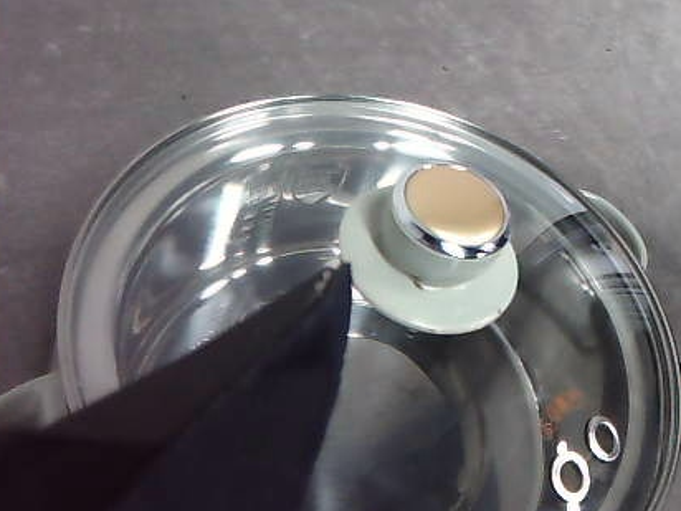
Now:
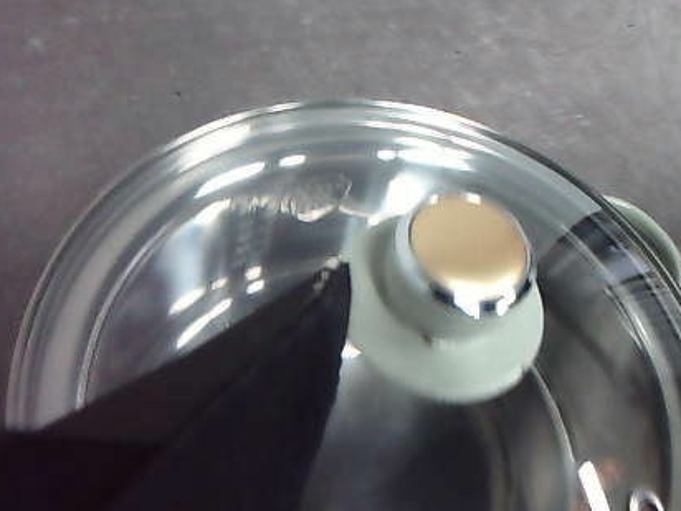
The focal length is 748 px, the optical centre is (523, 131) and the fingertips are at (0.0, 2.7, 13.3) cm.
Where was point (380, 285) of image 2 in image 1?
[378, 239]
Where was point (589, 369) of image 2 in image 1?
[557, 335]
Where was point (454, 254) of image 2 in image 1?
[442, 210]
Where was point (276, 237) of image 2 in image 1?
[280, 218]
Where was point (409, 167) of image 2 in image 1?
[400, 157]
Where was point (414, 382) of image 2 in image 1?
[407, 318]
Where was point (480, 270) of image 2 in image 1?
[464, 224]
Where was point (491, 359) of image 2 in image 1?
[472, 301]
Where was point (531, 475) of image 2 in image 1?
[501, 420]
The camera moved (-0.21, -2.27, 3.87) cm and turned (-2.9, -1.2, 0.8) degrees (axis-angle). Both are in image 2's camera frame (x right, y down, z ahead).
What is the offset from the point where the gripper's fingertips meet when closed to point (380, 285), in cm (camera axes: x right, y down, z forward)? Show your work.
In image 1: (378, 239)
Lens distortion: small
With the camera's turn undone = (378, 239) rotated by (2.9, 1.2, -0.8) degrees = (396, 202)
Disparity in y = 202 - 285 = -83 px
Pixels from centre = 202 - 131 = 71 px
Depth = (focal length * move down - pixels from centre * move ahead) / disparity = (748 * (-2.27) - 71 * 3.87) / (-83) = (-1697.96 - 274.77) / (-83) = -1972.73 / (-83) = 23.8 cm
Right of the camera = (x - centre x) * depth / focal length = (380 - 523) * 23.8 / 748 = -4.5 cm
Down from the camera = (y - centre y) * depth / focal length = (285 - 131) * 23.8 / 748 = 4.9 cm
From the fingertips = (right, down, depth) - fingertips = (-4.5, 4.9, 23.8) - (0.0, 2.7, 13.3) = (-4.5, 2.2, 10.5) cm
If I closed now, would that point be between the fingertips? no
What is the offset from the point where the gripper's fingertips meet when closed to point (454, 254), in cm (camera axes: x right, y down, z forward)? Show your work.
In image 1: (442, 210)
Lens distortion: small
With the camera's turn undone = (442, 210) rotated by (2.9, 1.2, -0.8) degrees = (459, 173)
Disparity in y = 173 - 254 = -81 px
Pixels from centre = 173 - 131 = 42 px
Depth = (focal length * move down - pixels from centre * move ahead) / disparity = (748 * (-2.27) - 42 * 3.87) / (-81) = (-1697.96 - 162.54) / (-81) = -1860.5 / (-81) = 23.0 cm
Right of the camera = (x - centre x) * depth / focal length = (454 - 523) * 23.0 / 748 = -2.1 cm
Down from the camera = (y - centre y) * depth / focal length = (254 - 131) * 23.0 / 748 = 3.8 cm
From the fingertips = (right, down, depth) - fingertips = (-2.1, 3.8, 23.0) - (0.0, 2.7, 13.3) = (-2.1, 1.1, 9.7) cm
If I closed now, would that point be between the fingertips? no
